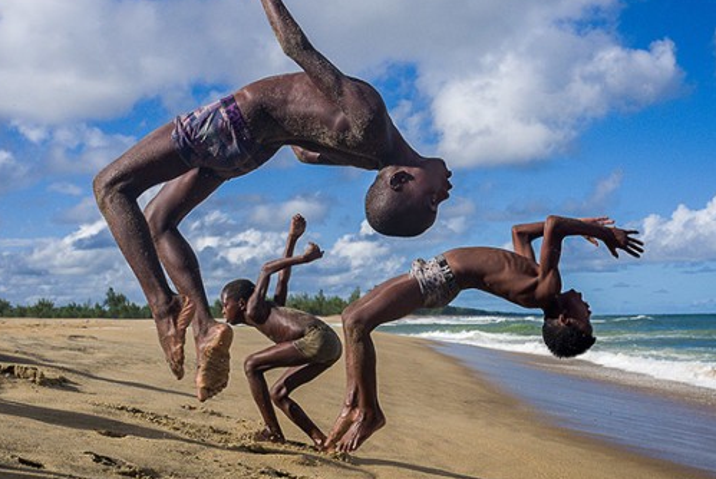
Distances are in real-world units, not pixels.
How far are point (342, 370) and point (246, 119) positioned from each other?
1332 centimetres

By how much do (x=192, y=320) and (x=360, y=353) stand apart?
983 mm

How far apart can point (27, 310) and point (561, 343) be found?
37258 mm

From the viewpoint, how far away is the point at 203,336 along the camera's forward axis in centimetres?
380

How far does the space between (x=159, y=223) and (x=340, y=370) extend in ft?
42.7

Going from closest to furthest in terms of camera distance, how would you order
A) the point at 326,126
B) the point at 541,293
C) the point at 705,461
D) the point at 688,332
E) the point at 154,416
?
the point at 326,126 → the point at 541,293 → the point at 154,416 → the point at 705,461 → the point at 688,332

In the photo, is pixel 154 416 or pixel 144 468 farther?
pixel 154 416

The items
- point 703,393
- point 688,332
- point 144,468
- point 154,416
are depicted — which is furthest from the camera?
point 688,332

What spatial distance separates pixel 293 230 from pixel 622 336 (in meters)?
35.7

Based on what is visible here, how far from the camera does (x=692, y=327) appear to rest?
50678 mm

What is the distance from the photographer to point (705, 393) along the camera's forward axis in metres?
16.5

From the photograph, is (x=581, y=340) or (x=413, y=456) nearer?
(x=581, y=340)

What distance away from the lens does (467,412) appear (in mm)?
12331

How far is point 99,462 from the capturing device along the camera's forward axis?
222 inches

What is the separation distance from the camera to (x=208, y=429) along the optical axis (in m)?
7.95

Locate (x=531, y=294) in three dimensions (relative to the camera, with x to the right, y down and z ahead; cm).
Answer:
(86, 27, 441)

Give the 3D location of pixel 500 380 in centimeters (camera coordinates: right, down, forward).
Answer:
(286, 285, 1792)

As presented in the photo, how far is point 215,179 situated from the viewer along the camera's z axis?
3944 millimetres

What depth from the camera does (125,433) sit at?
22.6 ft

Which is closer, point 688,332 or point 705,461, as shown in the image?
point 705,461

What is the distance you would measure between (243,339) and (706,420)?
12212 millimetres

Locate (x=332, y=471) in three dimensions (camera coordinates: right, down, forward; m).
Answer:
(-0.20, 1.77, 6.77)

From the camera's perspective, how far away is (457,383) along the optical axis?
16328 millimetres
